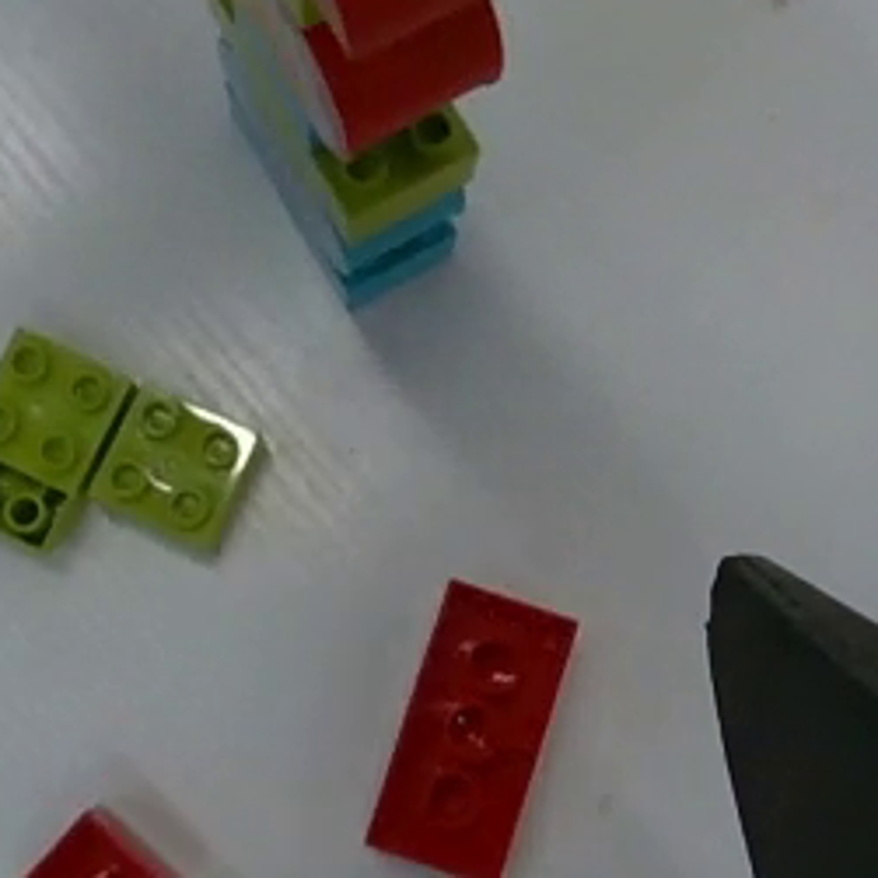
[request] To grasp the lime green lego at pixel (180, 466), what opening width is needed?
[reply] Something like 0.033 m.
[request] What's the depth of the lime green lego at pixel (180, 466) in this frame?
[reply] Approximately 0.328 m.
